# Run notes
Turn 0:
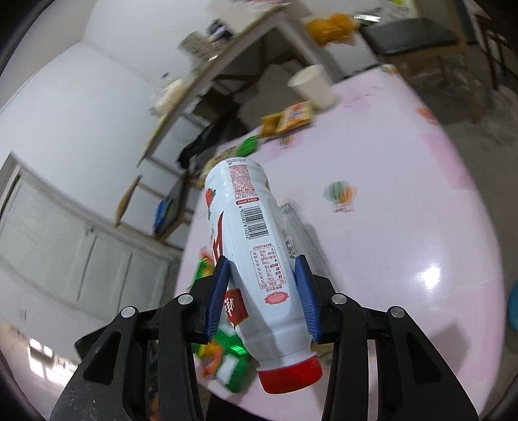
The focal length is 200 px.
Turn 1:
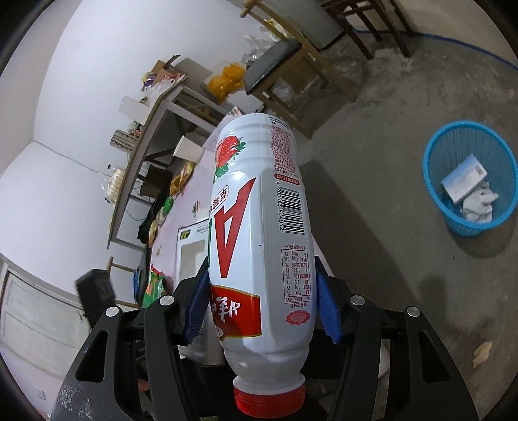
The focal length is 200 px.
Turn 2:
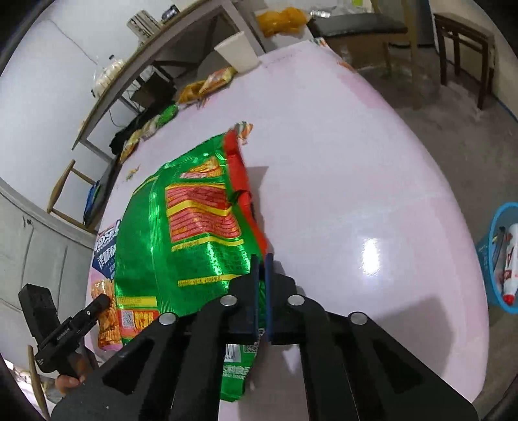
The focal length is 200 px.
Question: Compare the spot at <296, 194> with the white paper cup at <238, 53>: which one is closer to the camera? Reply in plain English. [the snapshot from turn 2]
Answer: Looks like the spot at <296, 194>.

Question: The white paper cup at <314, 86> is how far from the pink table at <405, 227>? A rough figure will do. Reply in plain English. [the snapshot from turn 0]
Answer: ~30 centimeters

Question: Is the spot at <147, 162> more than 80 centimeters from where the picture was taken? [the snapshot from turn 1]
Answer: Yep.

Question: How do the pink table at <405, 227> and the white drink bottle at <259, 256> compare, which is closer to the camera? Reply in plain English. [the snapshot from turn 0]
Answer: Looks like the white drink bottle.

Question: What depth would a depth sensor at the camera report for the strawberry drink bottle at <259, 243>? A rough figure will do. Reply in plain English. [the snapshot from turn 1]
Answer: Roughly 9 centimeters.

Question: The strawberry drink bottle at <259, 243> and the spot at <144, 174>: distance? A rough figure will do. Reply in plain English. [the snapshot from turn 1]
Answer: Straight line: 206 centimeters.

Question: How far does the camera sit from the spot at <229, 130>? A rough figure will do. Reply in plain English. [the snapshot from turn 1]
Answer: The depth is 14 centimeters.

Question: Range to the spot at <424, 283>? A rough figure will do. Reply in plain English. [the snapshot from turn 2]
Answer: About 8 centimeters from the camera.

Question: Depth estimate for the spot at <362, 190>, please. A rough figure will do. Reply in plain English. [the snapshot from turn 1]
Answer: 65 centimeters.

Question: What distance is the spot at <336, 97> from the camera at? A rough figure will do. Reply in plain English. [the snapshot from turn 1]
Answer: Looks like 90 centimeters.

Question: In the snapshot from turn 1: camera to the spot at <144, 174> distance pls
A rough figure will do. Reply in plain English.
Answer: It's about 172 centimeters away.

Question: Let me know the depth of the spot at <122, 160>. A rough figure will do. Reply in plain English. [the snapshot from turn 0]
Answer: 135 centimeters or so.

